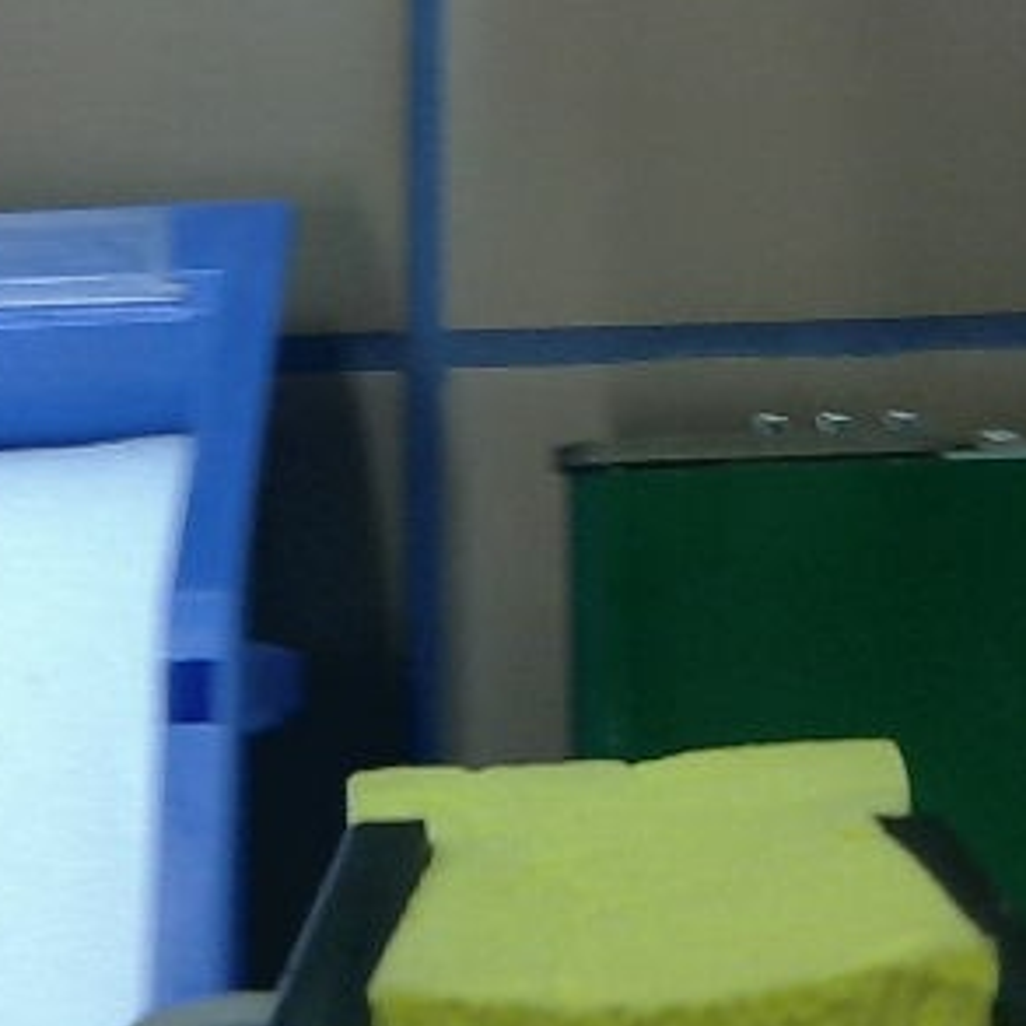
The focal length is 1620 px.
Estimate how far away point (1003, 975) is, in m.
0.120
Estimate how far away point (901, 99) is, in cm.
43.1
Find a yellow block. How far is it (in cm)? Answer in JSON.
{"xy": [674, 957], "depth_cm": 11.6}
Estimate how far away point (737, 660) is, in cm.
33.0
